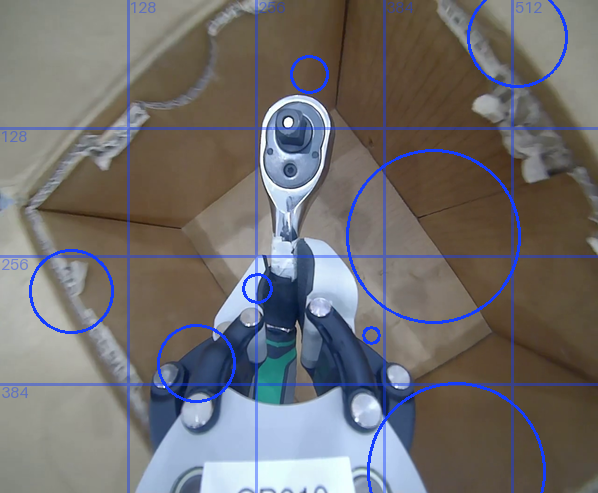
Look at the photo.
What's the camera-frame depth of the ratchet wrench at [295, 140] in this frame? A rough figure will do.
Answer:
Approximately 90 millimetres.
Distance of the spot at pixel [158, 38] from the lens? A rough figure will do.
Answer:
It's roughly 94 millimetres from the lens.
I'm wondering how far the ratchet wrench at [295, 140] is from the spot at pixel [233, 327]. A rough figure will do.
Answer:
About 75 millimetres, straight-line.
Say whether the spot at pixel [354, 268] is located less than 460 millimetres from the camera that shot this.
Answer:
Yes
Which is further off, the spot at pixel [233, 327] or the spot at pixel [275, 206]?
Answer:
The spot at pixel [275, 206], it's more distant.
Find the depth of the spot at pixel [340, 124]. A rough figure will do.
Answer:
235 millimetres.
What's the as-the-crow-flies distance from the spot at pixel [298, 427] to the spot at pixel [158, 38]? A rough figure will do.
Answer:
Just about 153 millimetres.
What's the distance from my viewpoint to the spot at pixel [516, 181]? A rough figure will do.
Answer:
The spot at pixel [516, 181] sits about 112 millimetres away.
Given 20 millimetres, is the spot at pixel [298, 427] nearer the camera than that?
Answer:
No
